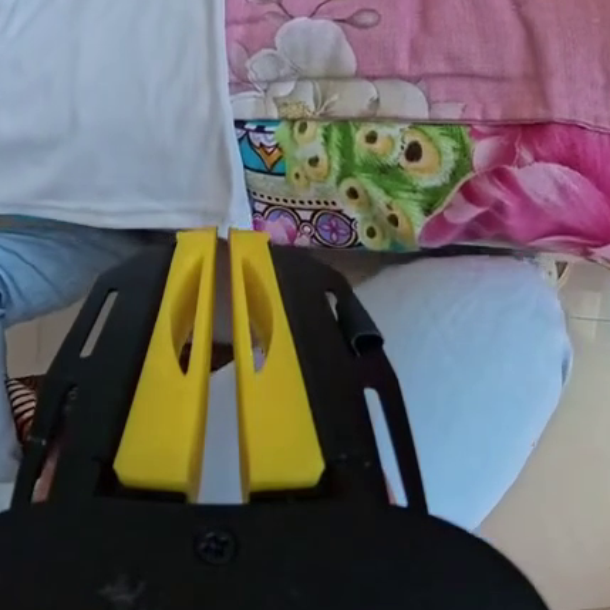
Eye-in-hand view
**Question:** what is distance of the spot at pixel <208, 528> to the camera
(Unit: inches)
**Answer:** Approximately 2.0 inches

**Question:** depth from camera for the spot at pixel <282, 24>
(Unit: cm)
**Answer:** Approximately 22.0 centimetres

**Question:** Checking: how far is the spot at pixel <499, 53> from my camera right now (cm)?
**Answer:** Approximately 19.2 centimetres

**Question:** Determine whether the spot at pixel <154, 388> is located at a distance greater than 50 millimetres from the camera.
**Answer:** Yep

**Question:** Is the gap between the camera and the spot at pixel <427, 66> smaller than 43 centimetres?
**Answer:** Yep

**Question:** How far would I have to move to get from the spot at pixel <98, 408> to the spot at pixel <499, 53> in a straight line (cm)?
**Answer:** Approximately 25.7 centimetres

